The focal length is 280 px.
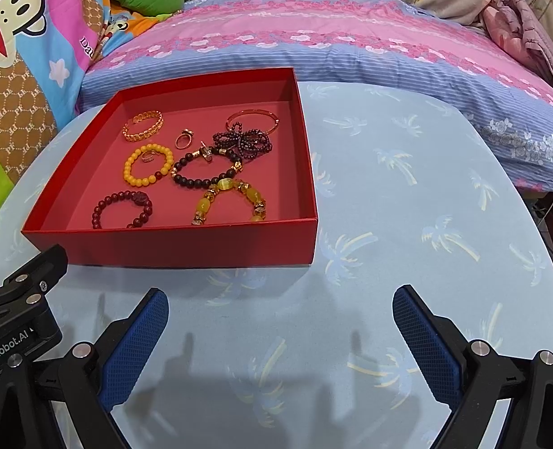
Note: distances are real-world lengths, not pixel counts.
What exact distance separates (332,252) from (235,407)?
12.5 cm

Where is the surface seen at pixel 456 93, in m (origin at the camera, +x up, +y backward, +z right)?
(0.223, -0.370, 0.310)

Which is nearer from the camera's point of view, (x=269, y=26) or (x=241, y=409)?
(x=241, y=409)

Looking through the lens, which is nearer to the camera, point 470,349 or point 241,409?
point 470,349

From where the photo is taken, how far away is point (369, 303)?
173 millimetres

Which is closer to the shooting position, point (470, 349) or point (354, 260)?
point (470, 349)

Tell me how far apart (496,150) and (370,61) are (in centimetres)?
29.8

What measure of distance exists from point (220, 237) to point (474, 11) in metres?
1.29

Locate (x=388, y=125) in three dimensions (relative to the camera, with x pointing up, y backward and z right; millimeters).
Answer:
(115, -294, 131)

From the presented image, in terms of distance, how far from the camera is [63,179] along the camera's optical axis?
0.22 metres

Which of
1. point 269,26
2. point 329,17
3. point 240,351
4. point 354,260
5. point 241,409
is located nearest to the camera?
point 241,409

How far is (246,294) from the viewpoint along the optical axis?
0.598 ft

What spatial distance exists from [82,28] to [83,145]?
1.437 ft

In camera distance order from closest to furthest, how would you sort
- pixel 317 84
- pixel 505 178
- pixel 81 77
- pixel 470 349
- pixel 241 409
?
pixel 470 349 → pixel 241 409 → pixel 505 178 → pixel 317 84 → pixel 81 77

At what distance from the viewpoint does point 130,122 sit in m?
0.33

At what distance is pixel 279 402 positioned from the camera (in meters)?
0.14

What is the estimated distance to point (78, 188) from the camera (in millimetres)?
241

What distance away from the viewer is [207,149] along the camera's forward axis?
0.26 m

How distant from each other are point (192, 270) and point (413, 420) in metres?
0.18

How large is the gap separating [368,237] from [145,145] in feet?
0.86

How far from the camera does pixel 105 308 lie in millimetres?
176

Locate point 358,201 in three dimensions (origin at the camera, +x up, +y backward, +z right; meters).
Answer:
(0.019, -0.226, 0.068)

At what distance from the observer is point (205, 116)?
0.32 m
